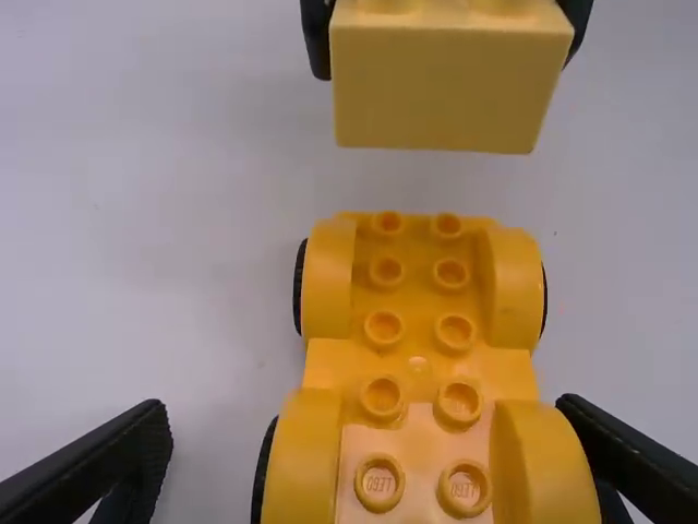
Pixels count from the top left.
Tell the distance of the fingers tips to the paler yellow block at column 432, row 73. I need it in centimetres. Tell me briefly.
7.1 centimeters away.
